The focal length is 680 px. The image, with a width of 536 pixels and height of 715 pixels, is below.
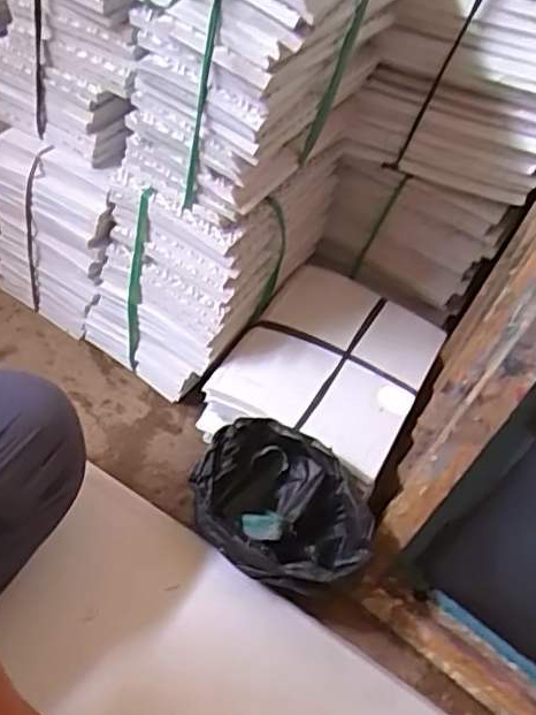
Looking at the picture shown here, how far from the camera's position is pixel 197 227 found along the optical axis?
0.682m

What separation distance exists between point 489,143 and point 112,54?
0.426 m

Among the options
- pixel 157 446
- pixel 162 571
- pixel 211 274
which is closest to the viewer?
pixel 162 571

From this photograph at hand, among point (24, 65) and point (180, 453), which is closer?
point (24, 65)

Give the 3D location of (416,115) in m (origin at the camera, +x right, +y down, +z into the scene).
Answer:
(0.164, -0.275, 0.828)

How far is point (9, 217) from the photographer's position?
30.09 inches

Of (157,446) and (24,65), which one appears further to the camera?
(157,446)

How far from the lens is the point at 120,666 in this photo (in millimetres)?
569

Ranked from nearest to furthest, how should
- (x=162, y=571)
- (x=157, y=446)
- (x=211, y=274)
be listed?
(x=162, y=571), (x=211, y=274), (x=157, y=446)

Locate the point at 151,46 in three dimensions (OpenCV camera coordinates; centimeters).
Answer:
(-10.5, -27.2, 60.2)

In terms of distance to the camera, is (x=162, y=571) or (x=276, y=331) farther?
(x=276, y=331)

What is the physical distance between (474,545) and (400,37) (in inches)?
20.96

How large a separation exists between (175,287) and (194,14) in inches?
10.25

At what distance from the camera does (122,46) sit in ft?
2.041

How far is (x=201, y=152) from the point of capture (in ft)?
2.092

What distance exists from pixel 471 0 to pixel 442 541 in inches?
21.12

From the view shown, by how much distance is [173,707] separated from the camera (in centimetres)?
55.5

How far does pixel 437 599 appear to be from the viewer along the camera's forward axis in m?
0.685

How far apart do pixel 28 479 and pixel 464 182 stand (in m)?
0.605

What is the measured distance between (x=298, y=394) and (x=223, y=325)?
111mm

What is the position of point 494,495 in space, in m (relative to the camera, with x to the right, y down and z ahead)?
(0.199, 0.126, 0.643)

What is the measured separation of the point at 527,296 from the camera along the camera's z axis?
0.637 metres

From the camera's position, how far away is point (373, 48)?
79.2cm
